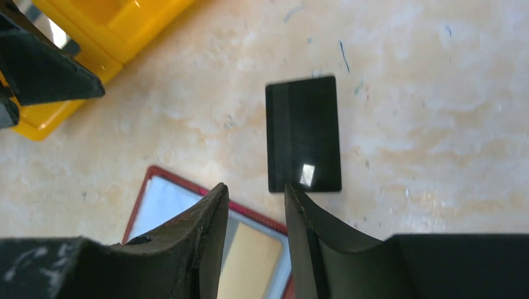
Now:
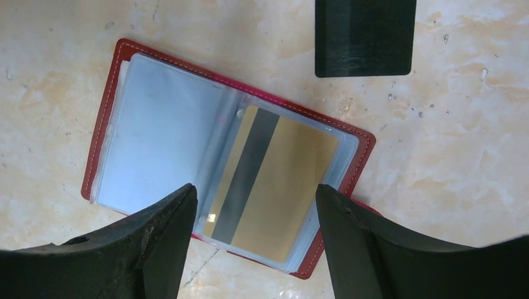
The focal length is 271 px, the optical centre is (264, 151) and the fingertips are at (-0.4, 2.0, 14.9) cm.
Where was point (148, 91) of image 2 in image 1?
[157, 202]
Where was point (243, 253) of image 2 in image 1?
out of view
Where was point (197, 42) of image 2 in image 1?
[193, 167]
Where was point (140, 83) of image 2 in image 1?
[155, 195]
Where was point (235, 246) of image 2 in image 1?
out of view
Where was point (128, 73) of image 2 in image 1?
[149, 188]
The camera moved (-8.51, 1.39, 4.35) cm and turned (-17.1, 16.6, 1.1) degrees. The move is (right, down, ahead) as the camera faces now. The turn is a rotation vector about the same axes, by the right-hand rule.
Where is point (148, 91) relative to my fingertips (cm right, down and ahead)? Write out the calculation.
Match in image 1: (157, 202)
Lens distortion: small
Without the rotation = (157, 202) rotated by (17.1, -16.6, -1.1) degrees = (54, 125)
Parallax in x = 54 - 148 = -94 px
Pixels from centre = 54 - 264 = -210 px
Depth = (focal length × move right - pixels from centre × move ahead) / parallax = (271 × (-8.51) - (-210) × 4.35) / (-94) = (-2306.21 - (-913.5)) / (-94) = -1392.71 / (-94) = 14.8 cm
Right of the camera = (x - centre x) × depth / focal length = (148 - 264) × 14.8 / 271 = -6.3 cm
Down from the camera = (y - centre y) × depth / focal length = (91 - 151) × 14.8 / 271 = -3.3 cm
From the fingertips = (right, down, depth) - fingertips = (-6.3, -3.3, 14.8) - (-0.4, 2.0, 14.9) = (-5.9, -5.3, -0.1) cm
Would closing now pinch that exact spot? no
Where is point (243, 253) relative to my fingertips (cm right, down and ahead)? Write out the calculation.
Match in image 1: out of view, so can't triangulate
Depth by eye ≈ 17.0 cm
Right of the camera = (x - centre x) × depth / focal length = (243 - 264) × 17.0 / 271 = -1.3 cm
Down from the camera = (y - centre y) × depth / focal length = (253 - 151) × 17.0 / 271 = 6.4 cm
From the fingertips = (right, down, depth) - fingertips = (-1.3, 6.4, 17.0) - (-0.4, 2.0, 14.9) = (-0.9, 4.4, 2.1) cm
Would closing now pinch that exact spot? no
